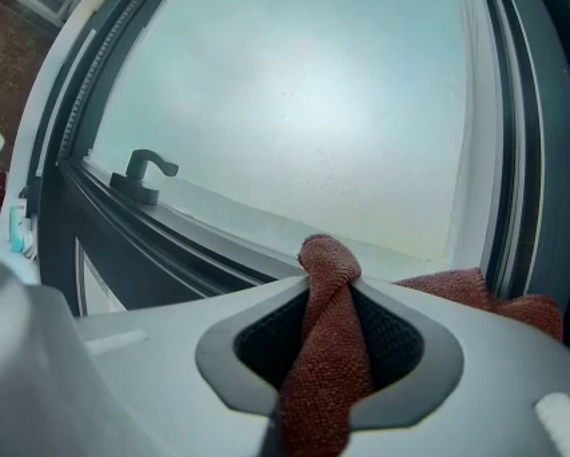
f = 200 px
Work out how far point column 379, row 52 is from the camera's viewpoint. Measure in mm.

138 millimeters.

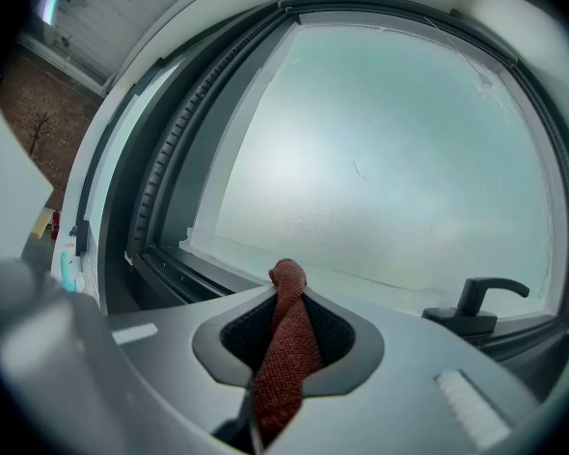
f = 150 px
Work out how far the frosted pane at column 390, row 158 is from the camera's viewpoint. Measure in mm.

142 millimeters.

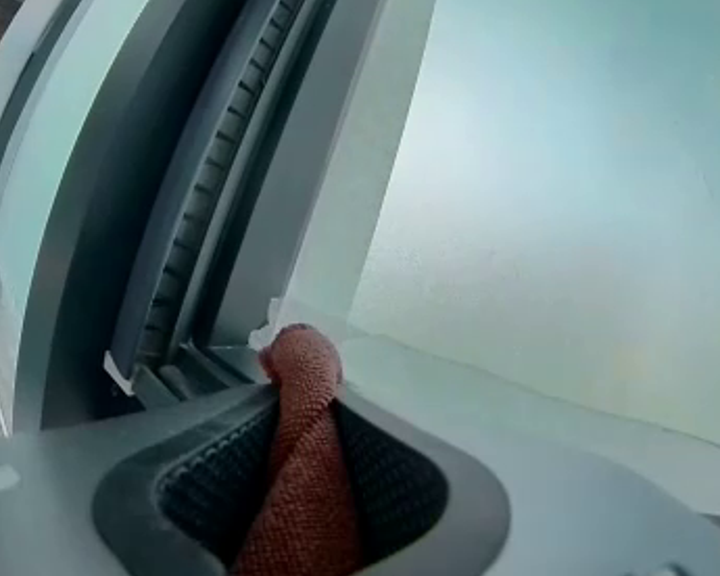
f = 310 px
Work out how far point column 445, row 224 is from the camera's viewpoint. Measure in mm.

171 millimeters.

